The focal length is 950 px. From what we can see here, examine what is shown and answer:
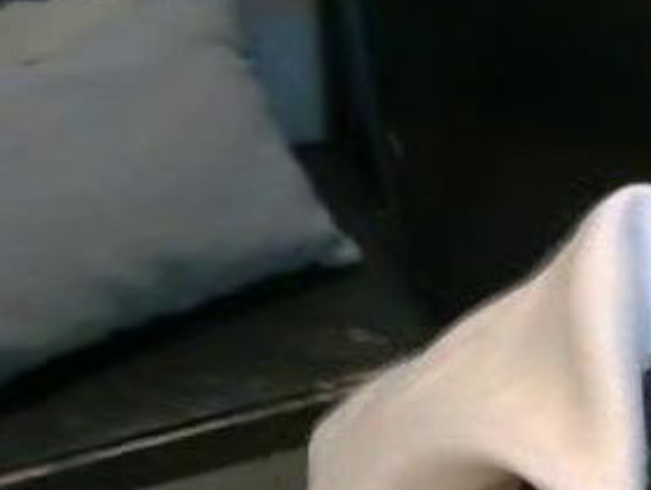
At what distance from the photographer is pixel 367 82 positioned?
2.996 ft

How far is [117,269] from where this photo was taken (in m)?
0.713

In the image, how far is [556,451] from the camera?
0.084 m

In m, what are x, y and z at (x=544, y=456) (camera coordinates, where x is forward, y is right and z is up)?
(0.084, 0.020, -0.019)

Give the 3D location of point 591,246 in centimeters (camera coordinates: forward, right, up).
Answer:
(10.8, 3.1, 0.0)

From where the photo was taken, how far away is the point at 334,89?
3.114 feet

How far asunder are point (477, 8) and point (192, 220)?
1.087 ft

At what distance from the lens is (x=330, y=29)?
91.2 centimetres

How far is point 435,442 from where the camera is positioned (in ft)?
0.345

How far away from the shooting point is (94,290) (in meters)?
0.706

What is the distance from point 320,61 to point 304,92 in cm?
3.4

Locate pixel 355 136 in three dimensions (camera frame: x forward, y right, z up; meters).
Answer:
(0.948, 0.032, 0.107)

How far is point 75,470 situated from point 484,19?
51.0cm

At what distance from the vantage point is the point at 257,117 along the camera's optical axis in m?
0.783

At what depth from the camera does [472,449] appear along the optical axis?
9.6 centimetres

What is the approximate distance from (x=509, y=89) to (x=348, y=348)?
31.6cm

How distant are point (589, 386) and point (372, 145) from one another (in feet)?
2.732
